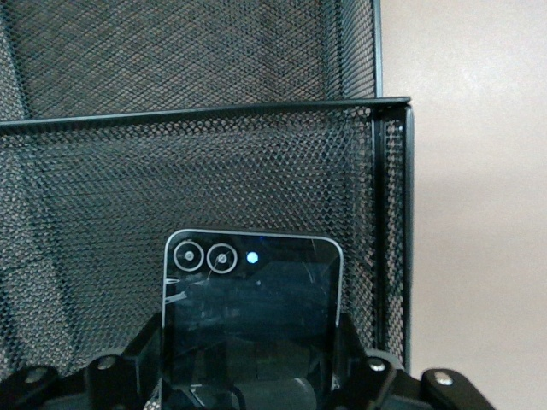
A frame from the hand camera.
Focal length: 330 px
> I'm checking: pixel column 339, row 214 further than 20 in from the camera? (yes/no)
no
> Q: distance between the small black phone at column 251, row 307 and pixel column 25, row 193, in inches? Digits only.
8.9
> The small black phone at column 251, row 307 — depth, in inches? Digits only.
5.6
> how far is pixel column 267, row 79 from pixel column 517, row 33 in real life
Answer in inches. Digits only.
8.1
